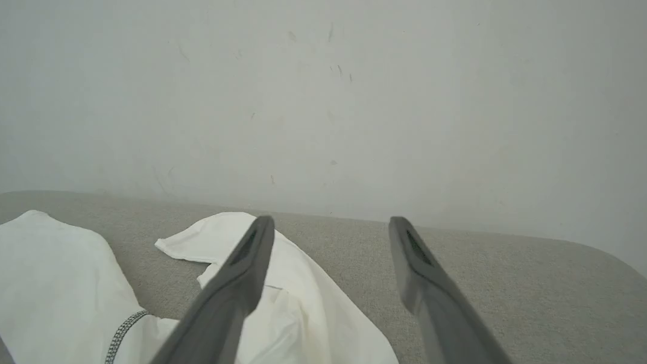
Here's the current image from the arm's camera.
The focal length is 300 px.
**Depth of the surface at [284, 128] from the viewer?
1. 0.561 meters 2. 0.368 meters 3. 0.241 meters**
1

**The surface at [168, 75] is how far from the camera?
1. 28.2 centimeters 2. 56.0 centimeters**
2

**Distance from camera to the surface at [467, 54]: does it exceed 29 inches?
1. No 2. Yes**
1

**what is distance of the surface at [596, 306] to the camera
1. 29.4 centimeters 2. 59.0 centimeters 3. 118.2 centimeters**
1

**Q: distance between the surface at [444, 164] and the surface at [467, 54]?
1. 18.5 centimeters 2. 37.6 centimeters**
1

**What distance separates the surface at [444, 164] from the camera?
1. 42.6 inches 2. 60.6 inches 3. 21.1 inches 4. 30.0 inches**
3

